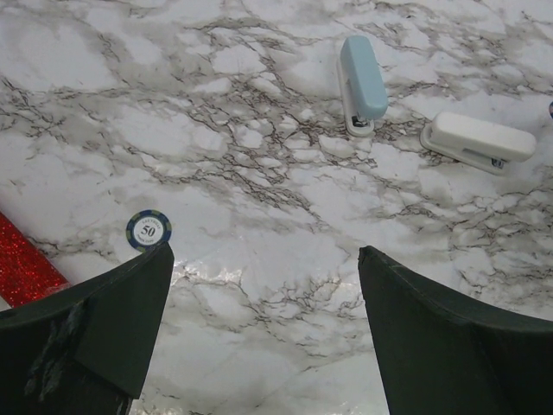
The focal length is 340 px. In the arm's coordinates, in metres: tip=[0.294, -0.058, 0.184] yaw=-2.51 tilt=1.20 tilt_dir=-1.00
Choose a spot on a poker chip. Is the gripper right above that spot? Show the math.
Poker chip: at (149, 228)
Where the gripper would land: (242, 291)
Offset right in the image: about -0.088 m
Offset up in the image: about 0.054 m
Image right, in the arm's axes = (cos(yaw), sin(yaw)) = (cos(-2.51), sin(-2.51)) = (-0.807, -0.590)
Image up, in the arm's axes = (-sin(yaw), cos(yaw)) = (0.590, -0.807)
Move = offset right * image right + offset up * image up = -0.088 * (-0.807, -0.590) + 0.054 * (0.590, -0.807) = (0.103, 0.008) m
New position = tip + move = (0.294, -0.058) + (0.103, 0.008) = (0.397, -0.050) m
Length of the move = sqrt(0.103^2 + 0.008^2) = 0.103 m
Lined up (within 0.02 m)? 0.103 >= 0.02, so no
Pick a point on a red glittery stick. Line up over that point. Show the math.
Red glittery stick: at (29, 278)
Where the gripper would land: (242, 291)
Offset right in the image: about -0.164 m
Offset up in the image: about 0.003 m
Image right, in the arm's axes = (cos(yaw), sin(yaw)) = (cos(-2.51), sin(-2.51)) = (-0.807, -0.590)
Image up, in the arm's axes = (-sin(yaw), cos(yaw)) = (0.590, -0.807)
Move = offset right * image right + offset up * image up = -0.164 * (-0.807, -0.590) + 0.003 * (0.590, -0.807) = (0.134, 0.094) m
New position = tip + move = (0.294, -0.058) + (0.134, 0.094) = (0.428, 0.036) m
Length of the move = sqrt(0.134^2 + 0.094^2) = 0.164 m
Lined up before the move (within 0.02 m)? 0.164 >= 0.02, so no
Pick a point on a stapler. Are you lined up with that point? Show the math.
Stapler: at (482, 144)
Where the gripper would land: (242, 291)
Offset right in the image: about 0.238 m
Offset up in the image: about 0.143 m
Image right, in the arm's axes = (cos(yaw), sin(yaw)) = (cos(-2.51), sin(-2.51)) = (-0.807, -0.590)
Image up, in the arm's axes = (-sin(yaw), cos(yaw)) = (0.590, -0.807)
Move = offset right * image right + offset up * image up = 0.238 * (-0.807, -0.590) + 0.143 * (0.590, -0.807) = (-0.108, -0.256) m
New position = tip + move = (0.294, -0.058) + (-0.108, -0.256) = (0.186, -0.314) m
Length of the move = sqrt((-0.108)^2 + (-0.256)^2) = 0.278 m
Lined up (within 0.02 m)? 0.278 >= 0.02, so no
